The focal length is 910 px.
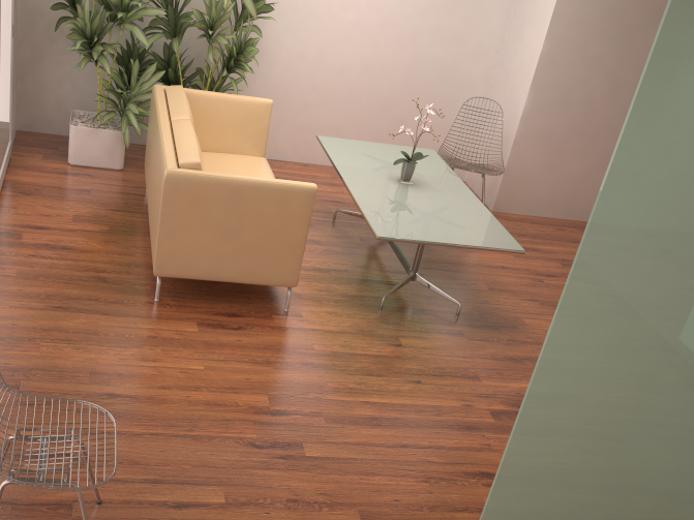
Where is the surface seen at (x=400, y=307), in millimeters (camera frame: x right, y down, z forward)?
(341, 306, 5873)

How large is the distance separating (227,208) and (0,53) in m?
1.95

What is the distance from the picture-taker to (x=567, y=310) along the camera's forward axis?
3372 millimetres

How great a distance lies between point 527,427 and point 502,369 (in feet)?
5.95

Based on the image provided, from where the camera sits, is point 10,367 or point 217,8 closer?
point 10,367

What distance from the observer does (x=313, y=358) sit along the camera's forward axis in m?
5.05

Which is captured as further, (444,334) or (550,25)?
(550,25)

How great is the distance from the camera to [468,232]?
18.8ft

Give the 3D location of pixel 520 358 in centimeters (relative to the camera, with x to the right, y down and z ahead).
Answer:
(104, 59, 556)

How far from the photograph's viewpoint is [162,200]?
502 cm

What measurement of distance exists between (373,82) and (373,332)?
318 cm

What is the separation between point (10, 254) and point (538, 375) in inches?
134

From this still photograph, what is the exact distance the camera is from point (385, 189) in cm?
614

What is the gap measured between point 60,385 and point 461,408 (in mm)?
2089

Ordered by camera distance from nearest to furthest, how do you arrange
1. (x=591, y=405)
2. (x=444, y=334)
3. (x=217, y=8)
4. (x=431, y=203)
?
1. (x=591, y=405)
2. (x=444, y=334)
3. (x=431, y=203)
4. (x=217, y=8)

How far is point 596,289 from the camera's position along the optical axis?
11.0 feet

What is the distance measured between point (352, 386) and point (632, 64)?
13.8 ft

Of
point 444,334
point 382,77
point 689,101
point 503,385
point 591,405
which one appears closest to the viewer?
point 689,101

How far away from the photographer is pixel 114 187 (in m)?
6.76

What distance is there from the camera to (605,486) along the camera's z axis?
3804 mm

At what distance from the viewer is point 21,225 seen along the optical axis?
584cm

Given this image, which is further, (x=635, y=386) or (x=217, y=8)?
(x=217, y=8)

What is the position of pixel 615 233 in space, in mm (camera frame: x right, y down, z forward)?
(924, -86, 3271)
